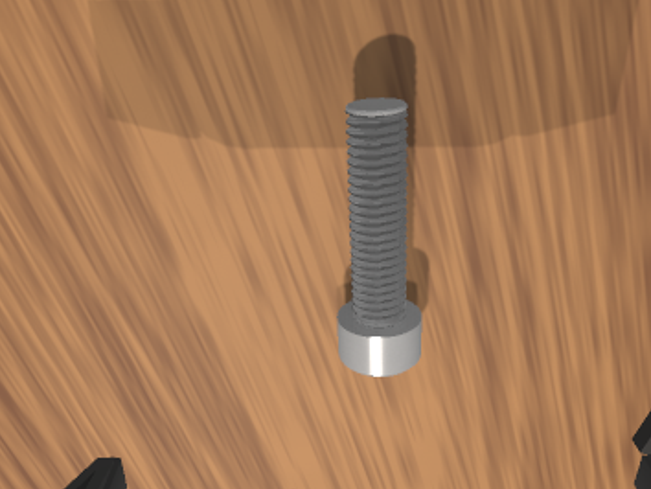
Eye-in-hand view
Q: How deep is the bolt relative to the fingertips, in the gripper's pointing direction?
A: Around 4.1 in
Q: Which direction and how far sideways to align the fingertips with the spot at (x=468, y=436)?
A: 2.1 in to the right
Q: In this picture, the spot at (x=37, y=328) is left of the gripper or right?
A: Left
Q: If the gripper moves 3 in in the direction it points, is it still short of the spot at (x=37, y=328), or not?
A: Yes
